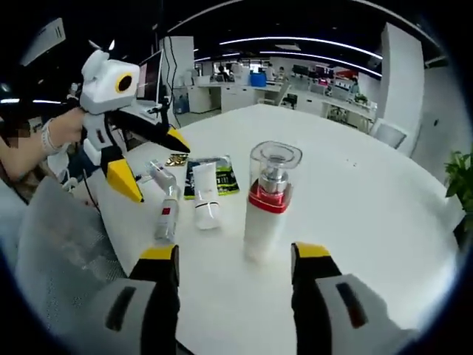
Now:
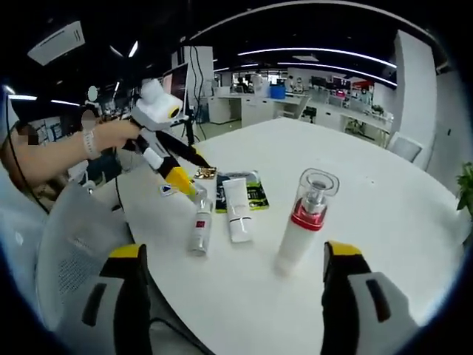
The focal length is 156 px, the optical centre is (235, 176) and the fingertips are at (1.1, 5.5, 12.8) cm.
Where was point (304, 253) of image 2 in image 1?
[271, 239]
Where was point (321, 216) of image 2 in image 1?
[285, 195]
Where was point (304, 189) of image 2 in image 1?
[260, 165]
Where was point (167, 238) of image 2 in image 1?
[136, 227]
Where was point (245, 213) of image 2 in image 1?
[212, 198]
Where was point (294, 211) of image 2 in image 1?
[251, 191]
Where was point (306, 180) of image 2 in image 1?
[260, 154]
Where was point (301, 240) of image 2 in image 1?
[265, 224]
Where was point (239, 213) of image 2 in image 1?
[205, 198]
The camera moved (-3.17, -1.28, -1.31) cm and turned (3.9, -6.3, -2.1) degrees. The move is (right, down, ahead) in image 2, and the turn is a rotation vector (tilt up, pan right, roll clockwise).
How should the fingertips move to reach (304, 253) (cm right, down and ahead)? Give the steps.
Same point in image 1: (271, 239)
Lens distortion: too large to triangulate
Depth ~ 16.7 cm
Right of the camera ~ 8.8 cm
Down from the camera ~ 9.8 cm
Offset = (right, down, depth) - fingertips = (8.8, 9.8, 16.7) - (1.1, 5.5, 12.8) = (7.7, 4.3, 3.9) cm
Between the fingers? no
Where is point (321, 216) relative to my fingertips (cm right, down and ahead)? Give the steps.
Same point in image 1: (285, 195)
Lens distortion: too large to triangulate
Depth ~ 13.9 cm
Right of the camera ~ 8.9 cm
Down from the camera ~ 4.1 cm
Offset = (right, down, depth) - fingertips = (8.9, 4.1, 13.9) - (1.1, 5.5, 12.8) = (7.8, -1.4, 1.1) cm
Between the fingers? no
